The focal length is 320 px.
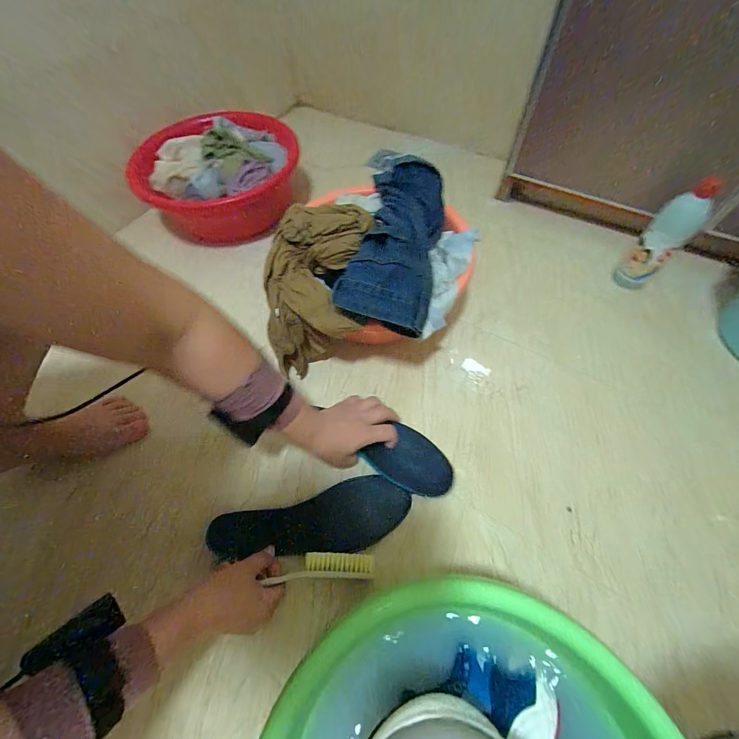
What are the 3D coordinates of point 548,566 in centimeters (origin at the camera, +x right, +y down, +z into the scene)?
(23.5, 25.8, 42.4)

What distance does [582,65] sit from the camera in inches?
22.10

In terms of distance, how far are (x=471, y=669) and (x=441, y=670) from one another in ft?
0.094

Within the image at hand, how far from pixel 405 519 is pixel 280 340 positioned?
0.331m

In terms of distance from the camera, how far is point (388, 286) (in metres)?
0.466

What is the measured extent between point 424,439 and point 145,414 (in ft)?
1.587

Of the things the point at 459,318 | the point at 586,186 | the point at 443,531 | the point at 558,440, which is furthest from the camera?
the point at 586,186

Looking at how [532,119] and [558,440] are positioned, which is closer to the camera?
[558,440]

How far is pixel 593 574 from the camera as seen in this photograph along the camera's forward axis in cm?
41.8

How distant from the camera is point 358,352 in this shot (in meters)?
0.603

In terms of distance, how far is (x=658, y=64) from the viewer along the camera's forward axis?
0.548 m

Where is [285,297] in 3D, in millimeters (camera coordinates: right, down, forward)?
(-126, -109, 487)

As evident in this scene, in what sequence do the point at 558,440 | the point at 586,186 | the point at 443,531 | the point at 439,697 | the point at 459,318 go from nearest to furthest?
the point at 439,697
the point at 443,531
the point at 558,440
the point at 459,318
the point at 586,186

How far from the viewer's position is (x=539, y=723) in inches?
11.58

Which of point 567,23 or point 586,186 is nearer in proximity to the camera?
point 567,23

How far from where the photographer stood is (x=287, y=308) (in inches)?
19.43

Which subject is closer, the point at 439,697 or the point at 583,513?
the point at 439,697

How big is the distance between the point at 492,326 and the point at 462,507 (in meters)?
0.333

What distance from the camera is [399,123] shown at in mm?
972

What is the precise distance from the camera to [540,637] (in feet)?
1.077

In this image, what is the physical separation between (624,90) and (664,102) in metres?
0.079

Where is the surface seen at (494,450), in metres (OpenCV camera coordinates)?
(0.197, 0.127, 0.509)

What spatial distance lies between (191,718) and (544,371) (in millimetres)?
672
